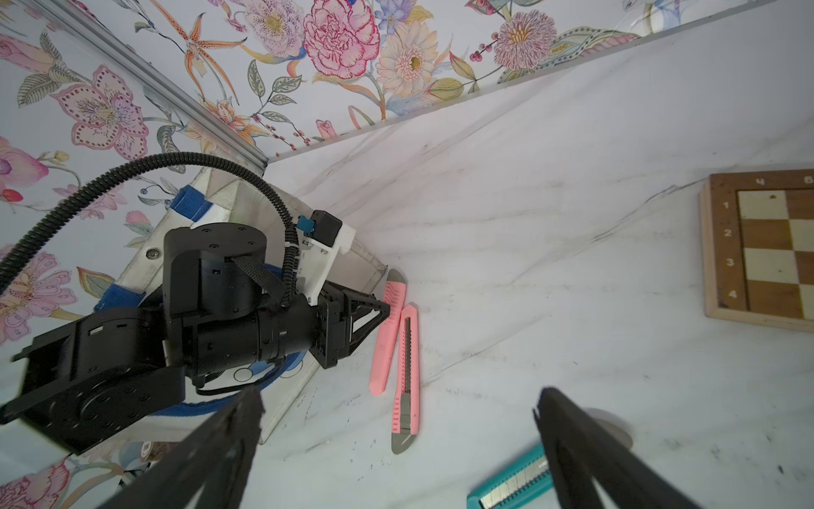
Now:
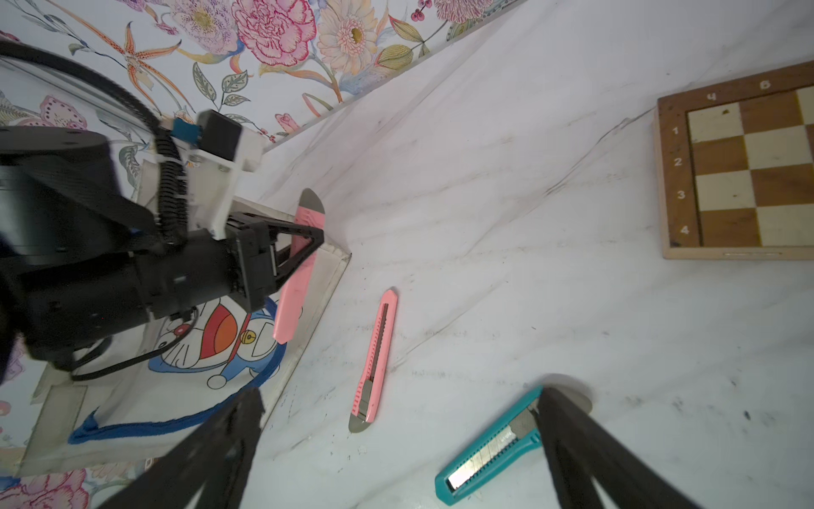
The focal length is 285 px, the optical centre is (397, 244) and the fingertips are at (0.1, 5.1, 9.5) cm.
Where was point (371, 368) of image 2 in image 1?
[405, 382]
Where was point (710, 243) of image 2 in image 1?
[756, 309]
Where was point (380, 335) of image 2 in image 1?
[414, 349]
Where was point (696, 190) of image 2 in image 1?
[744, 260]
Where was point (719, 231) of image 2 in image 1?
[764, 300]
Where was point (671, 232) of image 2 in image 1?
[720, 294]
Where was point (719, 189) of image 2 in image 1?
[765, 263]
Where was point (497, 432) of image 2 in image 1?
[536, 458]
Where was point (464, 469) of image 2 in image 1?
[498, 491]
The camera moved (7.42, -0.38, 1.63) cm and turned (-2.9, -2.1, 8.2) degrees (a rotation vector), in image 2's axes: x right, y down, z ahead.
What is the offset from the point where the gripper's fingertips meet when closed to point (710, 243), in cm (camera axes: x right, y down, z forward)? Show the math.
Match in image 1: (756, 309)
Lens distortion: small
With the camera's turn undone = (756, 309) rotated by (2.9, 2.1, -8.2) degrees = (787, 242)
Disparity in x = 787 - 710 = 77 px
Pixels from centre = 787 - 397 = 390 px
Depth = (focal length * move right - pixels from centre * move ahead) / disparity = (285 * 7.42 - 390 * 1.63) / 77 = (2114.7 - 635.7) / 77 = 1479 / 77 = 19.2 cm
Right of the camera = (x - centre x) * depth / focal length = (710 - 397) * 19.2 / 285 = 21.1 cm
Down from the camera = (y - centre y) * depth / focal length = (243 - 244) * 19.2 / 285 = -0.1 cm
Offset = (right, down, depth) - fingertips = (21.1, -0.1, 19.2) - (0.1, 5.1, 9.5) = (21.0, -5.2, 9.7) cm
If I closed now, would that point be between the fingertips? no
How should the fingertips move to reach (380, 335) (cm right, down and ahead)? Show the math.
Match in image 1: (414, 349)
Lens distortion: small
With the camera's turn undone = (414, 349) rotated by (2.9, 2.1, -8.2) degrees = (438, 329)
Disparity in x = 438 - 380 = 58 px
Pixels from centre = 438 - 397 = 41 px
Depth = (focal length * move right - pixels from centre * move ahead) / disparity = (285 * 7.42 - 41 * 1.63) / 58 = (2114.7 - 66.83) / 58 = 2047.87 / 58 = 35.3 cm
Right of the camera: about -2.2 cm
Down from the camera: about 10.5 cm
Offset = (right, down, depth) - fingertips = (-2.2, 10.5, 35.3) - (0.1, 5.1, 9.5) = (-2.3, 5.4, 25.8) cm
If I closed now, would that point be between the fingertips? no
